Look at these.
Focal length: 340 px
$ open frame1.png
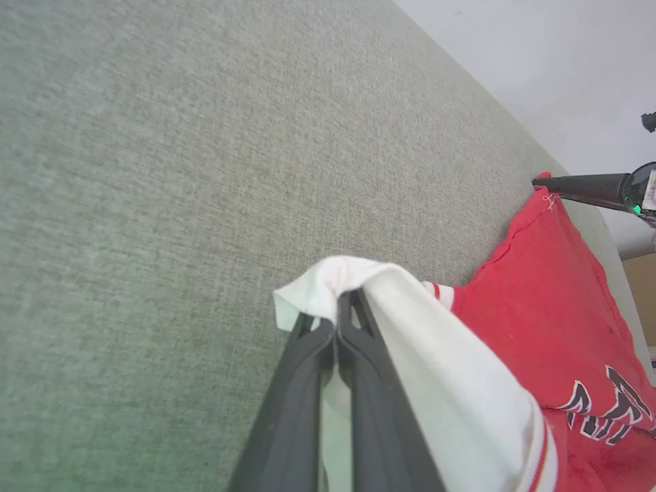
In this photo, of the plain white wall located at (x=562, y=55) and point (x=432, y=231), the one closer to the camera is point (x=432, y=231).
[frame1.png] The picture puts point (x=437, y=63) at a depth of 9.7 inches.
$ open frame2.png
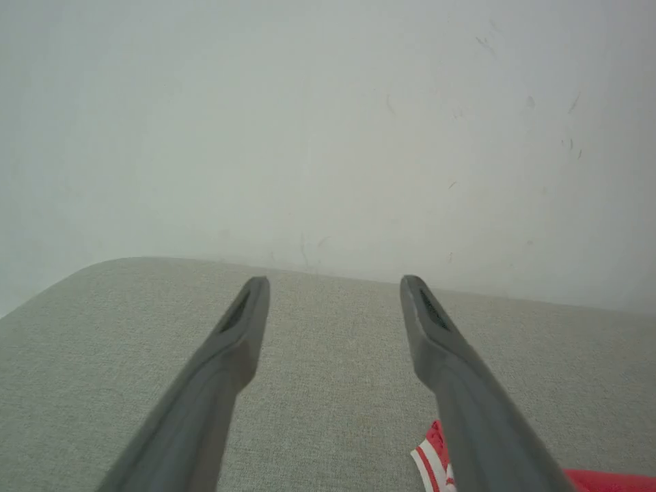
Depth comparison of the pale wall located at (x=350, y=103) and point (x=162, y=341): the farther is the pale wall located at (x=350, y=103).
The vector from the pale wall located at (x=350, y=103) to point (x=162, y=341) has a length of 15.5 inches.
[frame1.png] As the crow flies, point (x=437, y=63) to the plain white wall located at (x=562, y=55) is 14.3 inches.
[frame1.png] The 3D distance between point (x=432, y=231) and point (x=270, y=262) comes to 3.9 inches.
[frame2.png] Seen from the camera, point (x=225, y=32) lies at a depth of 18.6 inches.
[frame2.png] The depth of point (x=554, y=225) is 21.1 inches.
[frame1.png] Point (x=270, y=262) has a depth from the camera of 4.7 inches.
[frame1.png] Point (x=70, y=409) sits 3.3 inches from the camera.
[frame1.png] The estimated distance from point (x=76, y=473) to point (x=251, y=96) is 5.1 inches.
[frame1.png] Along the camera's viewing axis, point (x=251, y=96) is 5.3 inches out.
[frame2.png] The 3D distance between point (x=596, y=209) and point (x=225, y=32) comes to 25.0 inches.
